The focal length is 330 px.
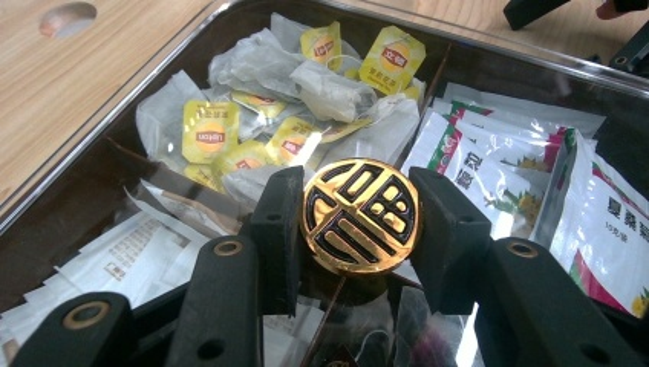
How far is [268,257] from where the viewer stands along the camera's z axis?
76mm

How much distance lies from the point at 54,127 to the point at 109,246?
0.132m

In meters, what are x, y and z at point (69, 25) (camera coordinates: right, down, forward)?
(-0.228, -0.142, 0.294)

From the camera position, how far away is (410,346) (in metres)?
0.111

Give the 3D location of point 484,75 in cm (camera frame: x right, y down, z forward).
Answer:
(8.5, -5.8, 17.6)

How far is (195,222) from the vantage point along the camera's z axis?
0.137 metres

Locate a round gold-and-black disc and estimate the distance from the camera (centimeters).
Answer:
(360, 214), 9.0 centimeters

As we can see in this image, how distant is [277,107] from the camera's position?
0.183 meters

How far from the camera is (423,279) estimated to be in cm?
9.0

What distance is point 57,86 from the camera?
0.251m

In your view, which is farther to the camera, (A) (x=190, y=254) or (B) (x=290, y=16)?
(B) (x=290, y=16)

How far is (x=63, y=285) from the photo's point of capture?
0.148 meters

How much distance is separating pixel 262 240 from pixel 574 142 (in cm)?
13.5

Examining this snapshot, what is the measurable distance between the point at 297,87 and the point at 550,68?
0.401 ft

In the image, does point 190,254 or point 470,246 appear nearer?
point 470,246

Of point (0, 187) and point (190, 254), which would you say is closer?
point (190, 254)

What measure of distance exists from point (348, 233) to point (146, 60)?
253 millimetres

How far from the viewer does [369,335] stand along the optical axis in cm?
12.1
